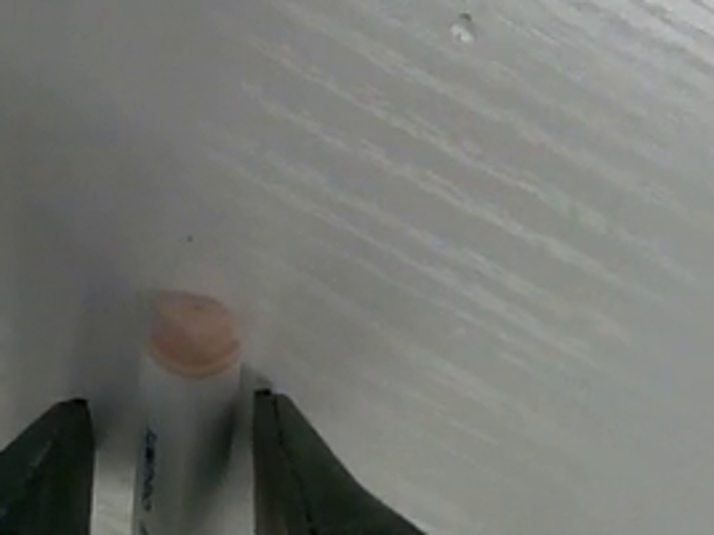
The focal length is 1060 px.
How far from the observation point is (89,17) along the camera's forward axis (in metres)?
0.128

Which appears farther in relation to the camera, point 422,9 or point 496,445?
point 496,445

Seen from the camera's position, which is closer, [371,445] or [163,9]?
[163,9]

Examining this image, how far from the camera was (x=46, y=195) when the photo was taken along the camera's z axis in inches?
5.29

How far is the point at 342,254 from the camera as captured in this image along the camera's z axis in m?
0.142

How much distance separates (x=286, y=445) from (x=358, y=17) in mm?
54

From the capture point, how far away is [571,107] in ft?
0.459

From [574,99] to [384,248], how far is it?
3.1 cm

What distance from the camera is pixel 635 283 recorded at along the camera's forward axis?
149mm

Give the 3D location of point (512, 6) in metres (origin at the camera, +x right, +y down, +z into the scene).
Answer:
(0.019, -0.032, 0.135)

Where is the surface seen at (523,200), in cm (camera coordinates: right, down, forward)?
(2.1, -0.9, 14.3)

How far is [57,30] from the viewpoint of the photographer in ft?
0.421

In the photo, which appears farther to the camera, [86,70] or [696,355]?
[696,355]

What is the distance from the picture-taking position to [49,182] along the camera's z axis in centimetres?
13.4

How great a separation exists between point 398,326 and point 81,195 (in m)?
0.046

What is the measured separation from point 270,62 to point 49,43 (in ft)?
0.092

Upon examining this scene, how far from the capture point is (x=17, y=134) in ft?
0.431

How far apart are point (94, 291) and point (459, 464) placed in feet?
0.189

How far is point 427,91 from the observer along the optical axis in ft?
0.449

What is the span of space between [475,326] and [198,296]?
0.038 metres

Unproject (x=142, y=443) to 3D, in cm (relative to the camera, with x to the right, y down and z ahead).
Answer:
(-3.0, 2.5, 14.6)
